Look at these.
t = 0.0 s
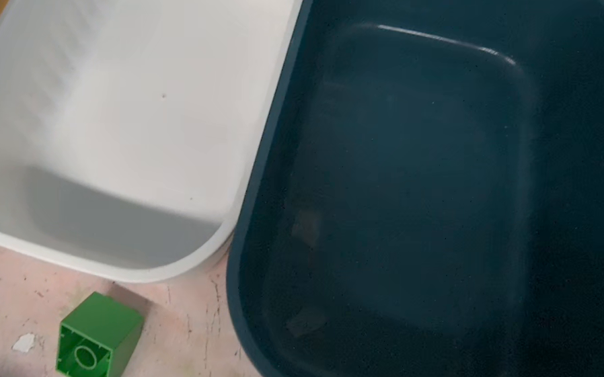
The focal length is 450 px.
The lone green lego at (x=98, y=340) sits 21.5 cm from the camera.
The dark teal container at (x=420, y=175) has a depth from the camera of 28.7 cm.
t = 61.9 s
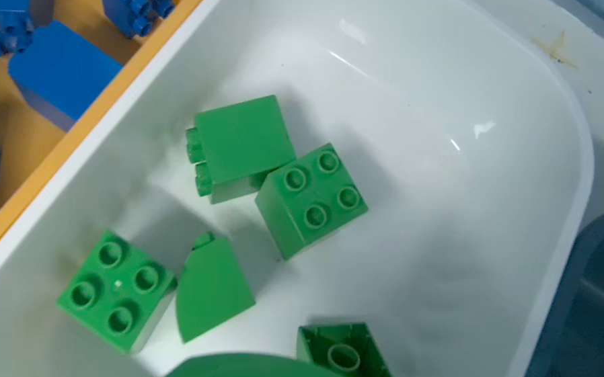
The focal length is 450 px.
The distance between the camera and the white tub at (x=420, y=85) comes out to 24.6 cm.
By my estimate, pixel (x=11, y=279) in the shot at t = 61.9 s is 13.8 cm from the camera.
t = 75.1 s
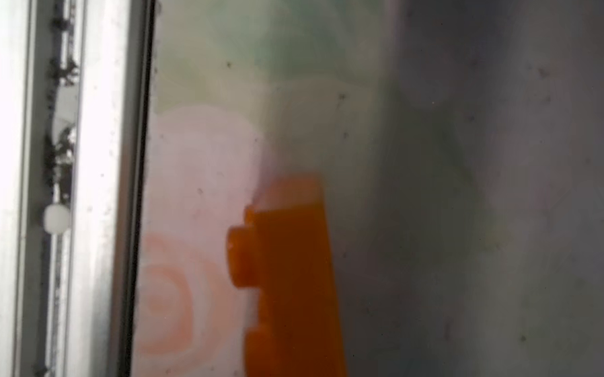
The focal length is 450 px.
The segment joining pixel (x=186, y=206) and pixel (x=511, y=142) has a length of 7.0 cm.
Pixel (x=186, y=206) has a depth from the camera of 9.0 cm.
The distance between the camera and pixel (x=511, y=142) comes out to 10.6 cm.
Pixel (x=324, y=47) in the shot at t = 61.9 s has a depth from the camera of 24.5 cm.
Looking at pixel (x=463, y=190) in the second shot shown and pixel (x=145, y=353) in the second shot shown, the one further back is pixel (x=463, y=190) in the second shot shown.
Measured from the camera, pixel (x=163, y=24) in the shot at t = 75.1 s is 8.5 cm away.
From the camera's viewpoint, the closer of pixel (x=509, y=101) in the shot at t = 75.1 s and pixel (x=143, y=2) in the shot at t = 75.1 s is pixel (x=143, y=2) in the shot at t = 75.1 s.
